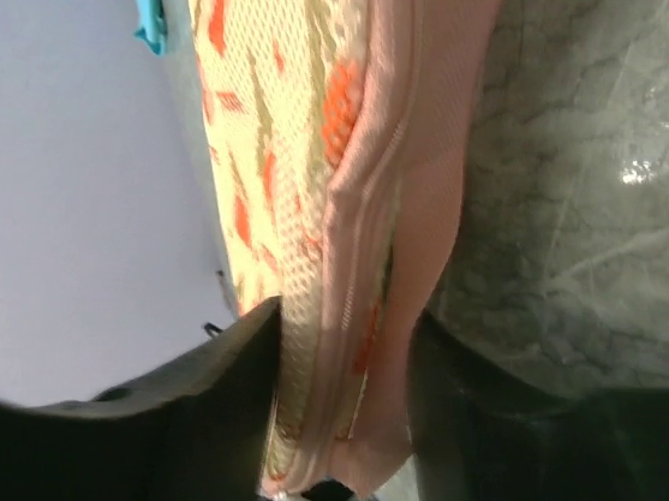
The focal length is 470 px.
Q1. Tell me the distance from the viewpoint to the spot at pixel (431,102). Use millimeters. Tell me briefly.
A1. 92mm from the camera.

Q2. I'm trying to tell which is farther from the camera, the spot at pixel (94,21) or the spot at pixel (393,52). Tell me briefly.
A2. The spot at pixel (94,21), I'd say.

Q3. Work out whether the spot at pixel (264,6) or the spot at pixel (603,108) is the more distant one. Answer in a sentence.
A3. The more distant is the spot at pixel (264,6).

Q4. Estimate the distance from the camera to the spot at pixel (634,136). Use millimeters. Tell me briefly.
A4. Around 80mm.

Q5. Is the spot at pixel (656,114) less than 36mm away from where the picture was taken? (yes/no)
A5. No

